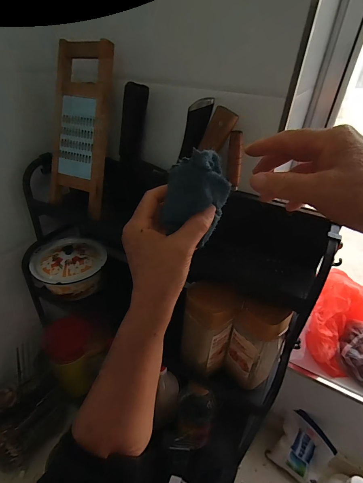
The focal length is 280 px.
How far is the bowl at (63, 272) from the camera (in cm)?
58.5
